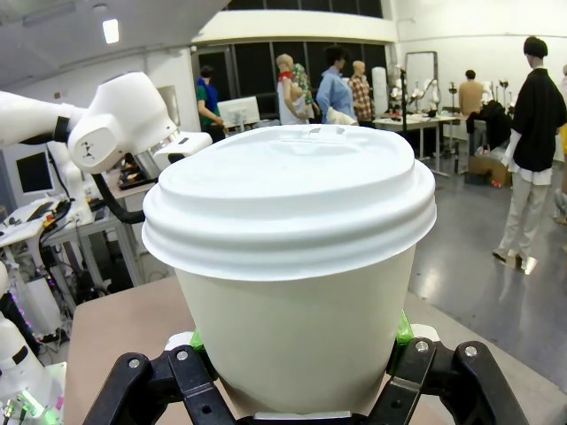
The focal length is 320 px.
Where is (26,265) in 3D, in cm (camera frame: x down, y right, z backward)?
(31.8, -184.7, -177.1)

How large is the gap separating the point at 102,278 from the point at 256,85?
509.3 centimetres

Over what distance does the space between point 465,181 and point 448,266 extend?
2.343 metres

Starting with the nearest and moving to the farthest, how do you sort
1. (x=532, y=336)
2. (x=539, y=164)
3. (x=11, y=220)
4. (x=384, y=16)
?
(x=532, y=336) < (x=539, y=164) < (x=11, y=220) < (x=384, y=16)

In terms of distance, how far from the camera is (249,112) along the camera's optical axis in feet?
16.201

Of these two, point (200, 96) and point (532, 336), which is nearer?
point (532, 336)

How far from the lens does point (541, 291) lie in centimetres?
177.7

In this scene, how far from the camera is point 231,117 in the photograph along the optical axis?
4.834m

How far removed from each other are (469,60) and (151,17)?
5927mm

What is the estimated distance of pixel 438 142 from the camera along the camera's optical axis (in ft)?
13.932

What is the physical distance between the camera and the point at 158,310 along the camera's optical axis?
74.8 centimetres

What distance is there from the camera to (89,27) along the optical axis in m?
3.004

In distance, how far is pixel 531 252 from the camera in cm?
224.3

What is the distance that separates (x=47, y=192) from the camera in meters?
2.533

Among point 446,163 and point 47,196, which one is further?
point 446,163

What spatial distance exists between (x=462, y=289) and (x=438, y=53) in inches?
239.56

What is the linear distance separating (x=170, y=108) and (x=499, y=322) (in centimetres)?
621.4

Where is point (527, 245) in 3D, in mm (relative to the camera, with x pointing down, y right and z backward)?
(193, 1890, -1998)

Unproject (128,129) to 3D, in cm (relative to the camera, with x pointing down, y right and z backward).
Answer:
(-13.5, -23.0, -42.8)

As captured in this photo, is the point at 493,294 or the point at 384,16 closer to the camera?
the point at 493,294

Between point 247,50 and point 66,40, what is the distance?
12.199ft

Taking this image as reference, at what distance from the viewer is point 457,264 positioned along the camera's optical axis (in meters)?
2.307

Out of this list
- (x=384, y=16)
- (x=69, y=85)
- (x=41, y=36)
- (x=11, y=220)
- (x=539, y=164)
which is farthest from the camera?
(x=384, y=16)
